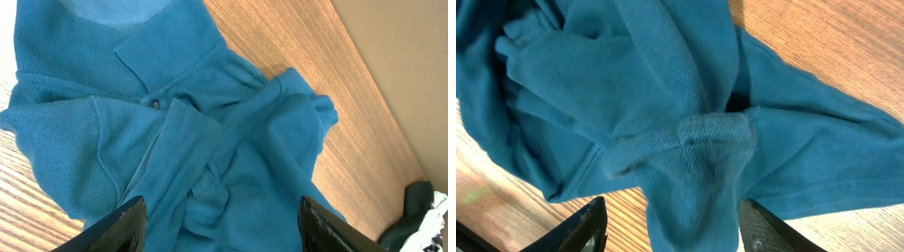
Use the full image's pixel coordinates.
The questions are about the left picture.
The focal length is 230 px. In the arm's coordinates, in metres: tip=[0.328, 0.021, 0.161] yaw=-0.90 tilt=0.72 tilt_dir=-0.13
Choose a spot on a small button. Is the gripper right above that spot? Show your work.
Small button: at (154, 103)
Going straight down, the gripper lands at: (146, 166)
Error right in the picture ≈ 0.016 m
Error up in the picture ≈ 0.061 m
Picture right, in the arm's axes = (cos(yaw), sin(yaw)) = (cos(-0.90), sin(-0.90)) = (0.622, -0.783)
Picture up, in the arm's axes = (-sin(yaw), cos(yaw)) = (0.783, 0.622)
Move = error right × picture right + error up × picture up = 0.016 × (0.622, -0.783) + 0.061 × (0.783, 0.622) = (0.058, 0.025) m
Target = tip + move = (0.328, 0.021) + (0.058, 0.025) = (0.386, 0.046) m
Length of the move = √(0.058² + 0.025²) = 0.063 m
Lined up (within 0.02 m)? 0.063 ≥ 0.02, so no
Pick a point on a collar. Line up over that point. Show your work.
Collar: at (168, 42)
Going straight down, the gripper lands at: (146, 166)
Error right in the picture ≈ 0.032 m
Error up in the picture ≈ 0.133 m
Picture right, in the arm's axes = (cos(yaw), sin(yaw)) = (cos(-0.90), sin(-0.90)) = (0.622, -0.783)
Picture up, in the arm's axes = (-sin(yaw), cos(yaw)) = (0.783, 0.622)
Move = error right × picture right + error up × picture up = 0.032 × (0.622, -0.783) + 0.133 × (0.783, 0.622) = (0.124, 0.058) m
Target = tip + move = (0.328, 0.021) + (0.124, 0.058) = (0.452, 0.079) m
Length of the move = √(0.124² + 0.058²) = 0.137 m
Lined up before the move (within 0.02 m)? 0.137 ≥ 0.02, so no
